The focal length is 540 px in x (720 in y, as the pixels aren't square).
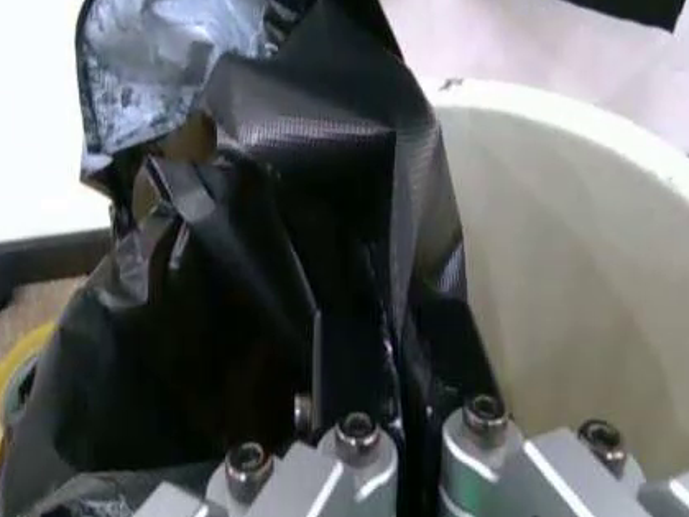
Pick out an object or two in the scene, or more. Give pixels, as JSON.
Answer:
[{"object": "bag", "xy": [280, 130]}]

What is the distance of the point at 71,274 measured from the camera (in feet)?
1.974

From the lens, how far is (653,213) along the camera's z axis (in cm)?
20.9

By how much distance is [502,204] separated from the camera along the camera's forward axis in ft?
0.834

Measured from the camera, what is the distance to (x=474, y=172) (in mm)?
250

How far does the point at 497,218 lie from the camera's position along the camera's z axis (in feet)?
0.848

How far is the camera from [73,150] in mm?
491
